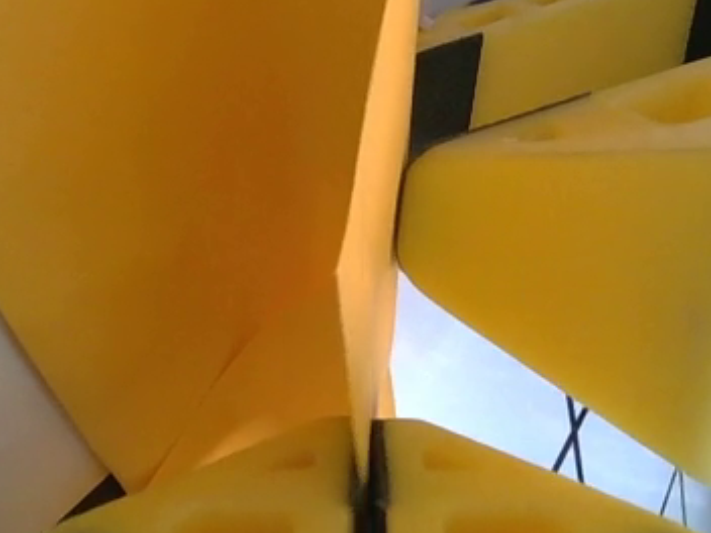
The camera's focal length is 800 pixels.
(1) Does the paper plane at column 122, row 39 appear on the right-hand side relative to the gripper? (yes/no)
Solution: No
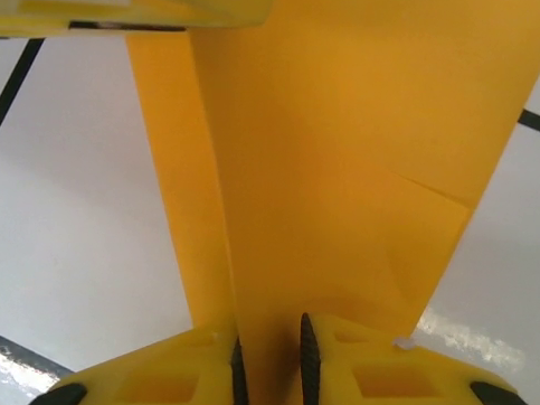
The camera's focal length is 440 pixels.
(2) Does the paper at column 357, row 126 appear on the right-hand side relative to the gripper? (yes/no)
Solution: Yes
